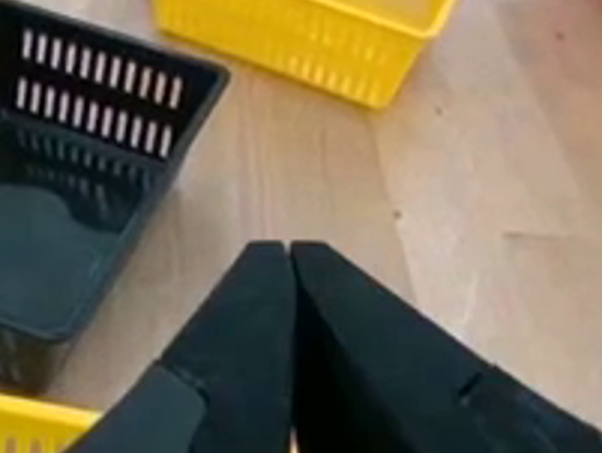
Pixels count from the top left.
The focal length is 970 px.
Judging by eye, pixel column 241, row 196 is 16 inches from the camera.
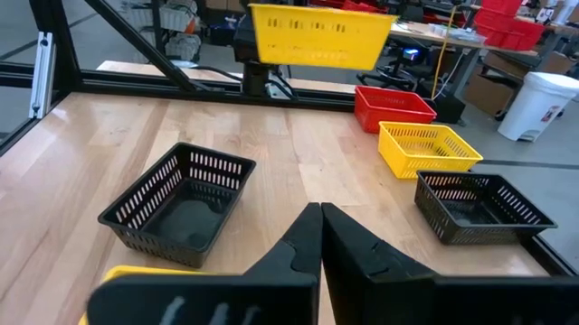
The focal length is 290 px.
Judging by eye, pixel column 175, row 169 is 15 inches from the camera.
